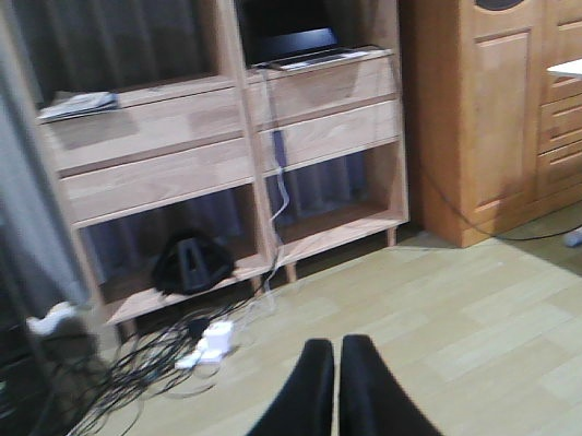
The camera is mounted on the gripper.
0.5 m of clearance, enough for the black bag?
yes
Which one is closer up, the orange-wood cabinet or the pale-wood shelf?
the pale-wood shelf
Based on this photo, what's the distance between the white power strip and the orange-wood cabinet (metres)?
~1.26 m
